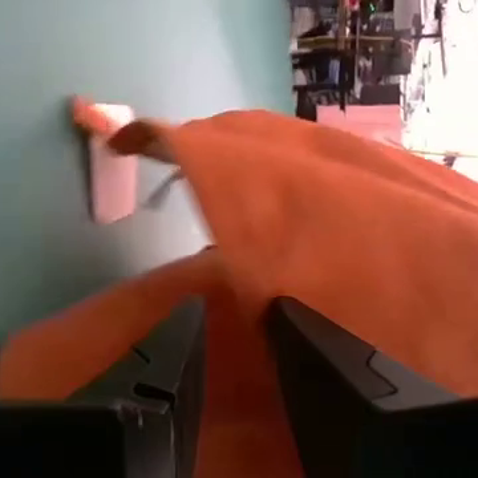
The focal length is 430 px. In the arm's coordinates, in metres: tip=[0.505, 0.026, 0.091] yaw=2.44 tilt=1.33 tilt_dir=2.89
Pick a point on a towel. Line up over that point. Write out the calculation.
Towel: pixel (355, 230)
Spot straight below the gripper: (236, 313)
Gap right in the picture ≈ 0.020 m
Gap up in the picture ≈ 0.022 m
Picture right, in the arm's axes = (cos(yaw), sin(yaw)) = (cos(2.44), sin(2.44)) = (-0.764, 0.645)
Picture up, in the arm's axes = (-sin(yaw), cos(yaw)) = (-0.645, -0.764)
Move = gap right × picture right + gap up × picture up = 0.020 × (-0.764, 0.645) + 0.022 × (-0.645, -0.764) = (-0.029, -0.004) m
New position = tip + move = (0.505, 0.026) + (-0.029, -0.004) = (0.476, 0.022) m
Length of the move = √((-0.029)² + (-0.004)²) = 0.029 m
Lined up already (within 0.02 m)? 0.029 ≥ 0.02, so no
